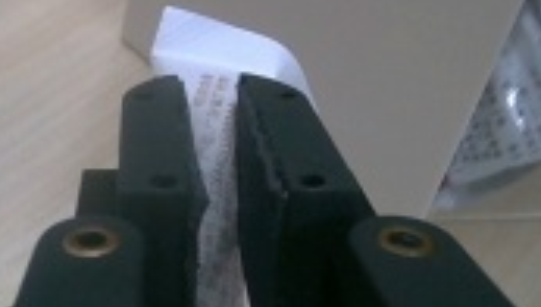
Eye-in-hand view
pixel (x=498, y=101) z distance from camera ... 7 inches.
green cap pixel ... Not in this picture.
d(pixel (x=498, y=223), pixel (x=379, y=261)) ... 8 inches.
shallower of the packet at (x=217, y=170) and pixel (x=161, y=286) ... Pixel (x=161, y=286).
